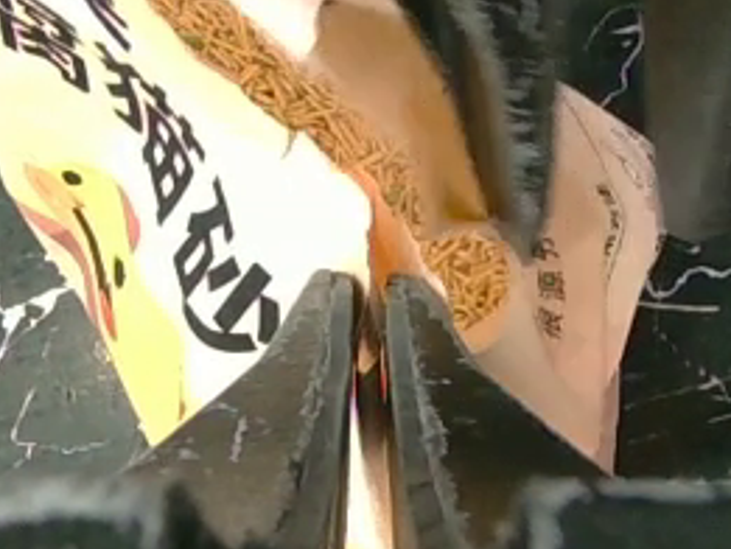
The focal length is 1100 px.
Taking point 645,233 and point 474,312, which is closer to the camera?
point 474,312

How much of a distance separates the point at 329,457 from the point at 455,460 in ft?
0.059

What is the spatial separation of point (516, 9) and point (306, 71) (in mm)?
28

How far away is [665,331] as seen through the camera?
12.19 inches

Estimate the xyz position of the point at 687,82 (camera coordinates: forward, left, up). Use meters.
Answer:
(0.152, -0.046, 0.027)

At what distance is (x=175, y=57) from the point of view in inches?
5.79

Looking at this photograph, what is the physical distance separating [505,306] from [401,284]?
26 millimetres

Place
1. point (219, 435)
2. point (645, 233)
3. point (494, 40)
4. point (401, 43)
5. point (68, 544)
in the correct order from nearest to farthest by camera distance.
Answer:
point (68, 544) → point (219, 435) → point (494, 40) → point (401, 43) → point (645, 233)

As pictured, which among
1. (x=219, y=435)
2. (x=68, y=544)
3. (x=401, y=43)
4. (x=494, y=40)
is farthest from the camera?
(x=401, y=43)

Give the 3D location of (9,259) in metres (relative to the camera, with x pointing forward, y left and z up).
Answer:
(0.385, 0.124, 0.006)

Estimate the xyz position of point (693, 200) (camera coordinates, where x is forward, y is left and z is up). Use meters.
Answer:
(0.160, -0.048, 0.011)

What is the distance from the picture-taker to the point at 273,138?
14.5 cm

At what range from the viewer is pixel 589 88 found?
331mm

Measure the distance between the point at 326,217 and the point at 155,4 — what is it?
36 millimetres

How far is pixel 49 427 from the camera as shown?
365 mm

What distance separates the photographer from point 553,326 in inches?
6.64

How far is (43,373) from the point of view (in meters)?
0.370

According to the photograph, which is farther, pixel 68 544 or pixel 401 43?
pixel 401 43

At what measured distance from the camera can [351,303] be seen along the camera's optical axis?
5.37 inches

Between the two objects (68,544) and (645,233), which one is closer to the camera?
(68,544)

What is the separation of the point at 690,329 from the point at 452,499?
245 mm

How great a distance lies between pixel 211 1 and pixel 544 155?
0.049 meters

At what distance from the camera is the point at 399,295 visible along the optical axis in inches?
5.27
